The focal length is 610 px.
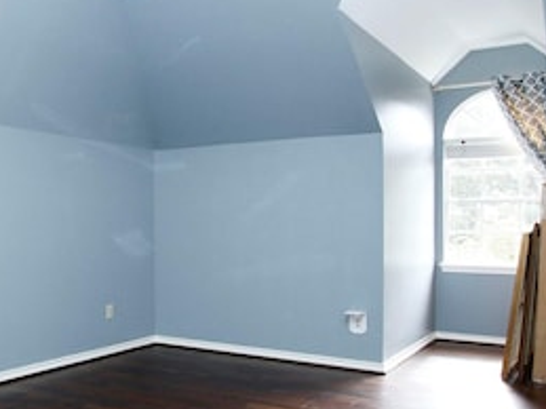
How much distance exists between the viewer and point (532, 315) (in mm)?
4697

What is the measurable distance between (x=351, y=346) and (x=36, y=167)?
2766 mm

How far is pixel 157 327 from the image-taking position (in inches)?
220

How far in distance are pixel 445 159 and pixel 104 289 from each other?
3.46m

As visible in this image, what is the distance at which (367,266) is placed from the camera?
478cm

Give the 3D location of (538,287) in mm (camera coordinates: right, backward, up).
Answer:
(1870, -4646, -606)

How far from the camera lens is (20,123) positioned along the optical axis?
426 centimetres

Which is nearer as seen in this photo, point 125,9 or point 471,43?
point 125,9

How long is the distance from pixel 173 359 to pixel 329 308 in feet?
4.40

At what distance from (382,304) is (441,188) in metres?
1.88

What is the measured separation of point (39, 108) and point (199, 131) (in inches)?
56.3

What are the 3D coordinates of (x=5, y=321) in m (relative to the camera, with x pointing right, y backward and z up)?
(-1.91, -4.11, -0.83)

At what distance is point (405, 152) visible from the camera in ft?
17.5

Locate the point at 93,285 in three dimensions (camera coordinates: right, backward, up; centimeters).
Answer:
(-151, -491, -68)

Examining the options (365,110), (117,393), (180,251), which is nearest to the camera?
(117,393)

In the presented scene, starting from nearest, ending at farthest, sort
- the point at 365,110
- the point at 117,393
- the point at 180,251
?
the point at 117,393 < the point at 365,110 < the point at 180,251

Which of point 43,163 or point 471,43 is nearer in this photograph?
point 43,163

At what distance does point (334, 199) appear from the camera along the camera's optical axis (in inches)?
194

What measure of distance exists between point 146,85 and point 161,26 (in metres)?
0.75

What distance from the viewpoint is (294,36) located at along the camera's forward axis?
4146mm

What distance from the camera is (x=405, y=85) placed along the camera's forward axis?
5325 mm

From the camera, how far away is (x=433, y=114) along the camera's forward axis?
6128mm

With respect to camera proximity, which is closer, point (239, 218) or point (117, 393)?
point (117, 393)
